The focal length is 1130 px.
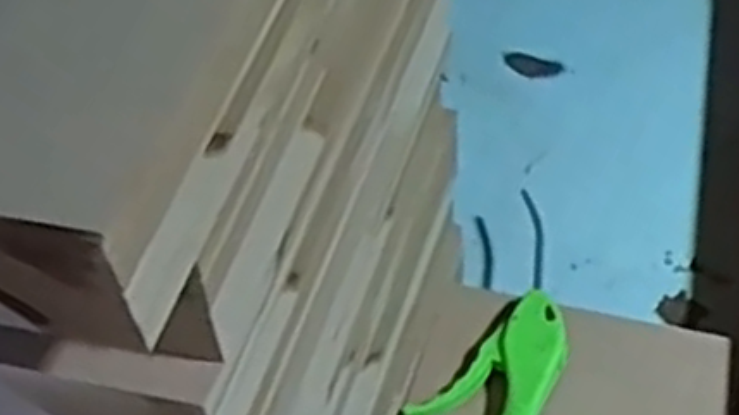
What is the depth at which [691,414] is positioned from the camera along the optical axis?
66.6cm

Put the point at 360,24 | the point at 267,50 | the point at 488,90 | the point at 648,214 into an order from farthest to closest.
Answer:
the point at 488,90, the point at 648,214, the point at 360,24, the point at 267,50

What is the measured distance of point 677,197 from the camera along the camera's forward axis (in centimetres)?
84.3

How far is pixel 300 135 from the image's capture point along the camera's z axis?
413 mm

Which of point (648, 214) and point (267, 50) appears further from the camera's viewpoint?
point (648, 214)

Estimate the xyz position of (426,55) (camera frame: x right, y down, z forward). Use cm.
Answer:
(3.0, -7.7, 58.7)

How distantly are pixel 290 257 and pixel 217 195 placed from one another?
0.086 m

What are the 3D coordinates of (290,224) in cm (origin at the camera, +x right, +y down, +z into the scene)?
(-2.8, 0.7, 42.0)

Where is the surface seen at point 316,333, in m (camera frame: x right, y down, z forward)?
(-0.022, 0.053, 0.480)

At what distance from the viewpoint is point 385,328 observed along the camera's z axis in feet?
1.989

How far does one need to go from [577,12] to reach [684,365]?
40.9 cm

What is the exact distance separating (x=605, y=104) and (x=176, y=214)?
0.650m

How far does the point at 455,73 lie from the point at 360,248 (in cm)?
43.3

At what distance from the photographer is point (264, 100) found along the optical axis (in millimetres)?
371

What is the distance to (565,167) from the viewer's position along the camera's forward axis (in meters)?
0.872

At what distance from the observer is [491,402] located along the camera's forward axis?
0.674 meters

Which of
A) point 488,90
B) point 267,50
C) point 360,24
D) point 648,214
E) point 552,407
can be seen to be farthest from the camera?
point 488,90

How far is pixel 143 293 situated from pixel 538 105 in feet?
2.142

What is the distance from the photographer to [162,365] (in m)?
0.370

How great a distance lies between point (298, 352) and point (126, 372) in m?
0.102

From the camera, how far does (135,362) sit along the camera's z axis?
0.373 metres

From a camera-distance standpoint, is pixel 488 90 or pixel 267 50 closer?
pixel 267 50

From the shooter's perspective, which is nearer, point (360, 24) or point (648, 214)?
point (360, 24)
